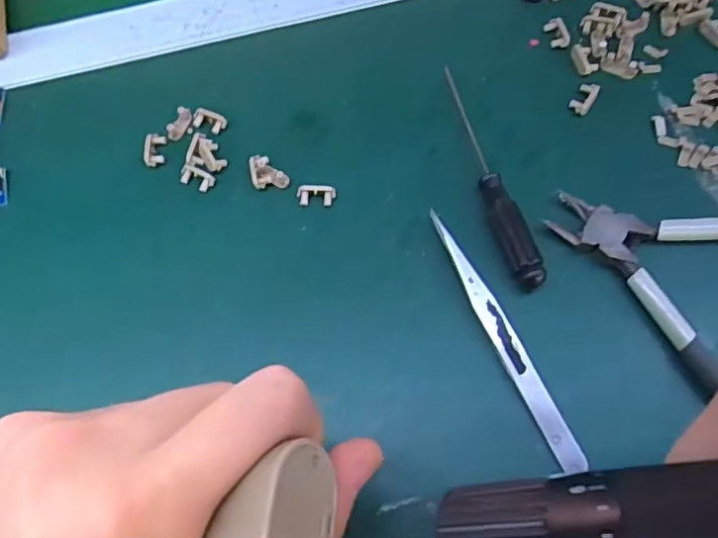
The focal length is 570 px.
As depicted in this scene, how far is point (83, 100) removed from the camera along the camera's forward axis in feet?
1.08

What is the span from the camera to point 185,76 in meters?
0.33

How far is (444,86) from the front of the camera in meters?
0.31

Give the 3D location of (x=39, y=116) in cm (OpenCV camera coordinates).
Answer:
(-18.4, -8.8, 32.8)

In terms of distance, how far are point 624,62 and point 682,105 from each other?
37mm

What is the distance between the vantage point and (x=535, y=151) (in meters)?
0.29

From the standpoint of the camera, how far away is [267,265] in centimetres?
28.8

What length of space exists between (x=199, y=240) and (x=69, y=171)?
0.09 meters

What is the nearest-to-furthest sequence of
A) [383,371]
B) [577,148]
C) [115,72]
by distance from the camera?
[383,371] → [577,148] → [115,72]

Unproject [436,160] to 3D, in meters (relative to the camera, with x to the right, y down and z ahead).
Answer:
(0.041, -0.057, 0.297)

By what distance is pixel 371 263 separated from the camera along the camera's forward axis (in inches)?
11.00

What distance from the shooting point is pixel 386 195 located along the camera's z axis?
0.960 ft

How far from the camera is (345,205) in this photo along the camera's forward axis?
11.47 inches

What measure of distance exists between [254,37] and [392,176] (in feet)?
0.41

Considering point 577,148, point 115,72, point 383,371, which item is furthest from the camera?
point 115,72

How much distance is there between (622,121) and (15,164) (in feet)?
1.08

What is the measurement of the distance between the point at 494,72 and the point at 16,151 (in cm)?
27.2

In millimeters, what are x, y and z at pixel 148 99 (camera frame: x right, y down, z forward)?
(-119, -96, 322)

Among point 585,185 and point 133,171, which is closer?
point 585,185

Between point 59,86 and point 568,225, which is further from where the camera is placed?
point 59,86

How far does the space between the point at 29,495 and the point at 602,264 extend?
0.24m

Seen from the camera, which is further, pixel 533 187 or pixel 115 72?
pixel 115 72

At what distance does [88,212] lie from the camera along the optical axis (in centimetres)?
30.3
